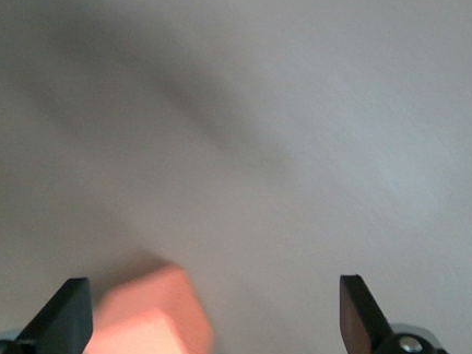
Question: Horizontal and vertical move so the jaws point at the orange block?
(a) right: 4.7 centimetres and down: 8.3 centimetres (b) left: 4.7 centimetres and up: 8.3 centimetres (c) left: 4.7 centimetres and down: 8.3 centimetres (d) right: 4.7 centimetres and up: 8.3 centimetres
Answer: c

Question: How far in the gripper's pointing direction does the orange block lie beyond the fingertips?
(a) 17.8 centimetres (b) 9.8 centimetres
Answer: b

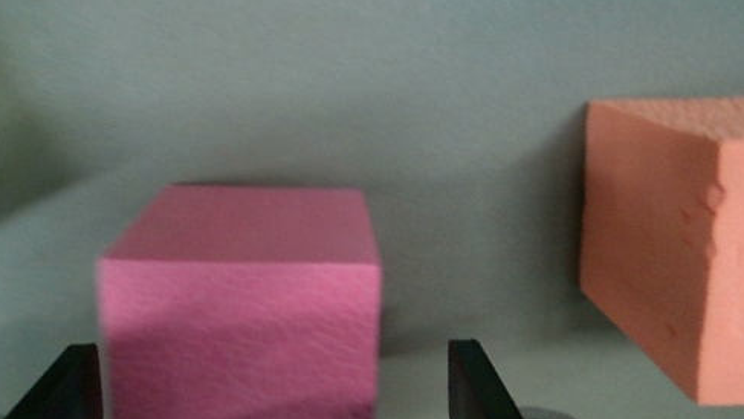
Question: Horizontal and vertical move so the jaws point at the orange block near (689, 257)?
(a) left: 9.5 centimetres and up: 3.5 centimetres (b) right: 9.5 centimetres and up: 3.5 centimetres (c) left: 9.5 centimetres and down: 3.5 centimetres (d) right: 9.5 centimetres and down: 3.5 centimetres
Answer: b

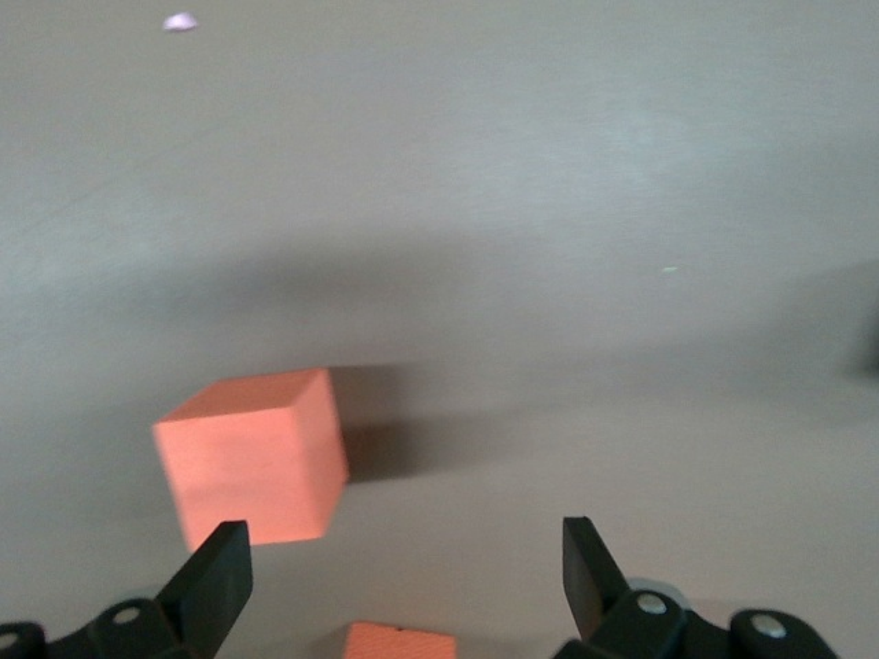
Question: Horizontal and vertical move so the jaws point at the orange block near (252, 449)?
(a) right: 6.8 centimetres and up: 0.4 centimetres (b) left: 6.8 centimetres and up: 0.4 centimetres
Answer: b

